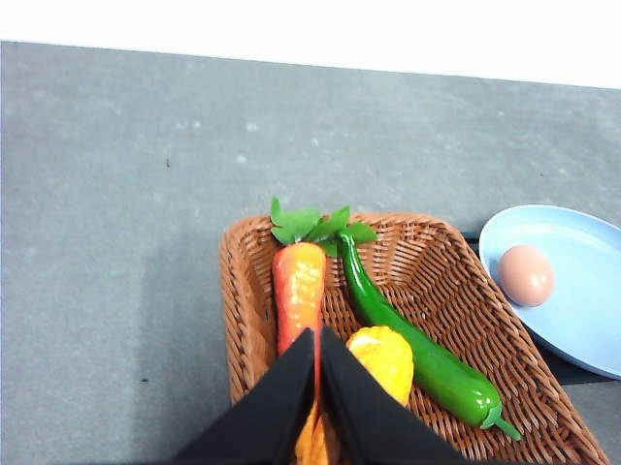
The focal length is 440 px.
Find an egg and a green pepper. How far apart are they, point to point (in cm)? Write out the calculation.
Egg: pixel (527, 271), depth ≈ 38.5 cm
Green pepper: pixel (460, 387), depth ≈ 28.4 cm
Offset in the image plane ≈ 11.1 cm
Depth offset = 38.5 - 28.4 = 10.1 cm
Straight-line distance = √(offset in the image plane² + depth offset²) = √(11.1² + 10.1²) = 15.0 cm
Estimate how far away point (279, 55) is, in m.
0.712
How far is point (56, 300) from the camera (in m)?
0.332
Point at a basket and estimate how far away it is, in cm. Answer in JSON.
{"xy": [421, 262], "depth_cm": 38.1}
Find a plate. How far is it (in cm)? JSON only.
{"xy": [576, 324], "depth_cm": 39.7}
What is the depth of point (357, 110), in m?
0.637
